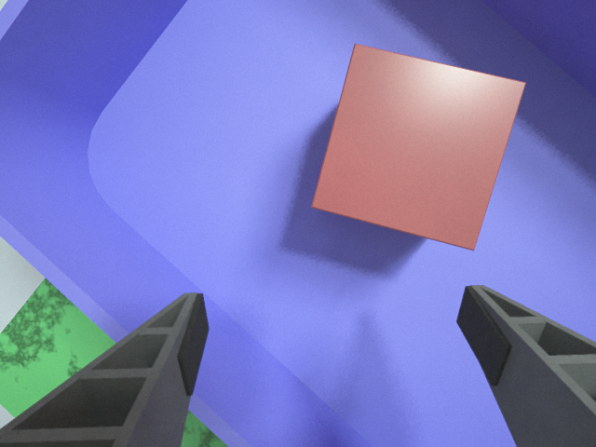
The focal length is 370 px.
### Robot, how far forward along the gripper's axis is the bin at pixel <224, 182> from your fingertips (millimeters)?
80 millimetres

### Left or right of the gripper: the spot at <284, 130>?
left

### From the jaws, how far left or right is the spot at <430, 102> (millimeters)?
right 29 millimetres

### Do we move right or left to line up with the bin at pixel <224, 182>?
left

